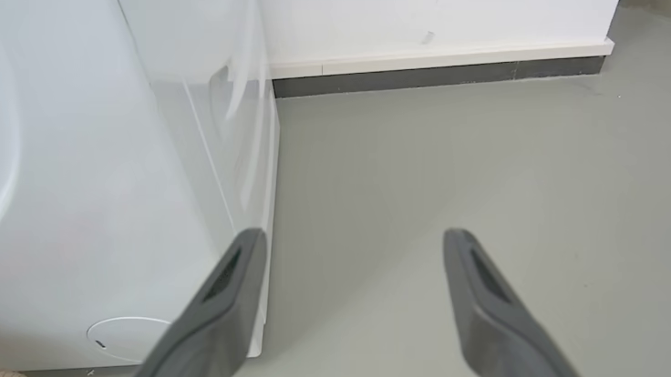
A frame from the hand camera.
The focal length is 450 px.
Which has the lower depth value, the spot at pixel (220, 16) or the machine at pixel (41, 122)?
the machine at pixel (41, 122)
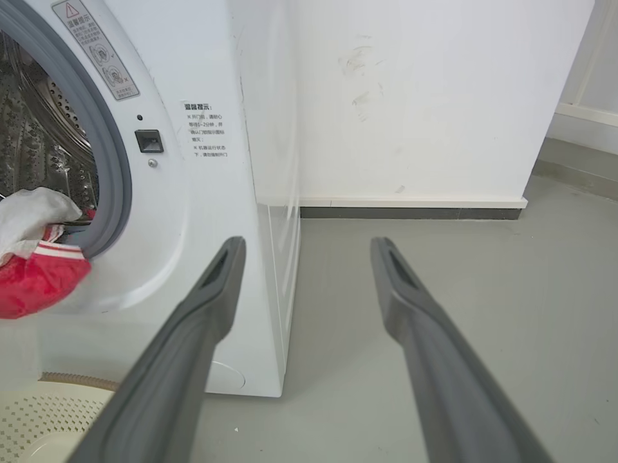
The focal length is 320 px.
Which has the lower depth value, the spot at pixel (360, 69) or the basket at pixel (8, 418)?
the basket at pixel (8, 418)
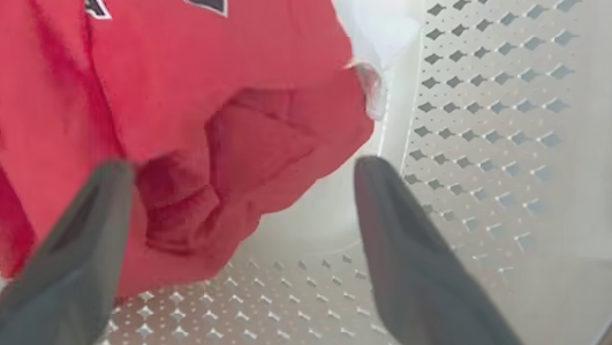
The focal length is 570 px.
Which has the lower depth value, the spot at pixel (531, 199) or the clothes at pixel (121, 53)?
the clothes at pixel (121, 53)
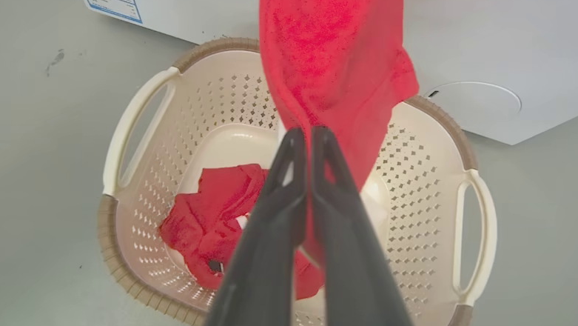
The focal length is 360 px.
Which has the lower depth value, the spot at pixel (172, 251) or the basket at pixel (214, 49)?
the basket at pixel (214, 49)
